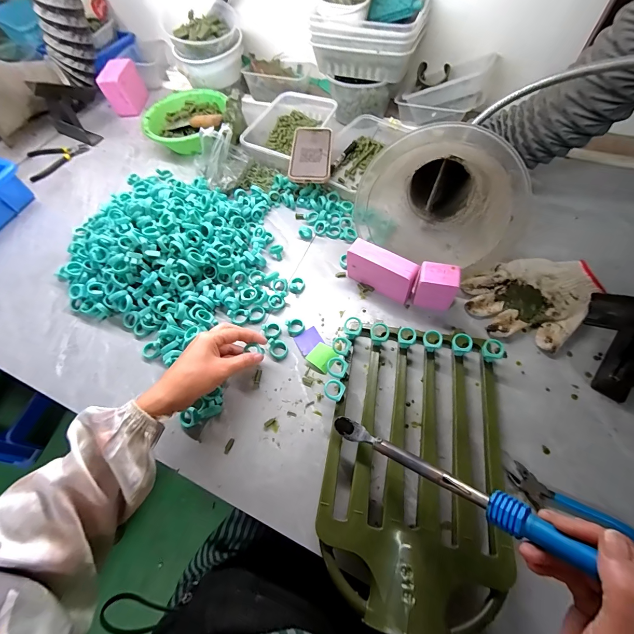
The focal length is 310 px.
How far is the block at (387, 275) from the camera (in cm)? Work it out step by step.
Opposite edges: (346, 253), (413, 285)
Real size across the line of sight: about 11.7 cm
Size in pixels = sqrt((413 - 346)^2 + (285 - 253)^2) = 74 px
Depth = focal length * real size / size in pixels = 310 * 11.7 / 74 = 49.0 cm
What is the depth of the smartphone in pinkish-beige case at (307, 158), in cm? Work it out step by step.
Opposite edges: (309, 127), (309, 182)
Real size across the line of sight: about 11.0 cm
Size in pixels = 182 - 127 = 55 px
Depth = focal length * real size / size in pixels = 310 * 11.0 / 55 = 62.0 cm
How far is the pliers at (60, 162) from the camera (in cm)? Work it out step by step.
Opposite edges: (29, 179), (88, 146)
Real size across the line of sight: about 17.2 cm
Size in pixels = sqrt((88 - 29)^2 + (179 - 146)^2) = 68 px
Depth = focal length * real size / size in pixels = 310 * 17.2 / 68 = 78.4 cm
